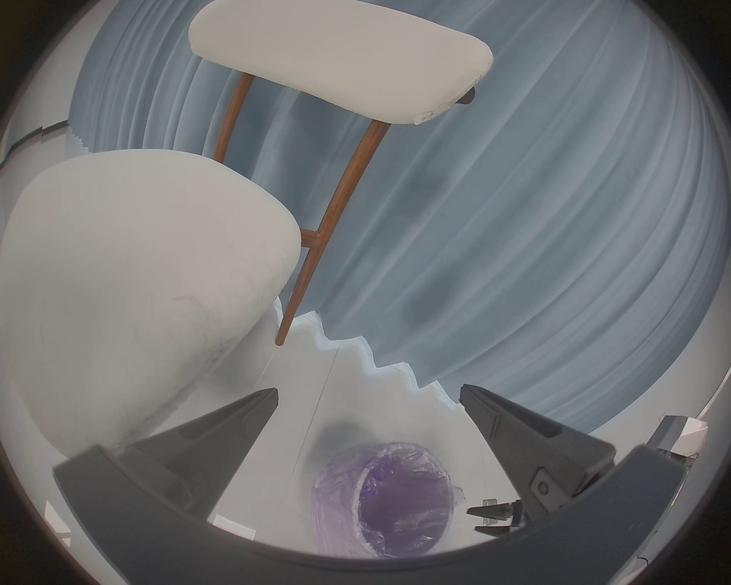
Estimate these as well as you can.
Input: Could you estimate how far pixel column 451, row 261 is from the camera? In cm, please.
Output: 51.8 cm, roughly.
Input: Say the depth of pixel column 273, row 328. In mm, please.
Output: It's 604 mm away.
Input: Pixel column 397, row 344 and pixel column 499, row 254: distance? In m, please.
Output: They're about 0.404 m apart.
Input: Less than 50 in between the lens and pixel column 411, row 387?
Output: yes
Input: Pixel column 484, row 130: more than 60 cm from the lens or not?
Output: no
